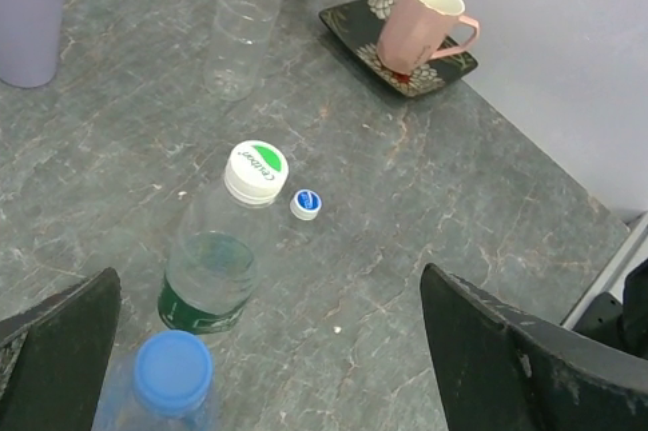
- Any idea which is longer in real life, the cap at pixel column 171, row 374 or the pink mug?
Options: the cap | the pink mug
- the pink mug
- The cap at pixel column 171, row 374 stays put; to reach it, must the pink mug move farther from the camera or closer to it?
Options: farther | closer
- closer
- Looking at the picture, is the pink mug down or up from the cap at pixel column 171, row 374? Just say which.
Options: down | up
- up
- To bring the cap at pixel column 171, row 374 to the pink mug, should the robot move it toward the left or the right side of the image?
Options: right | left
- right
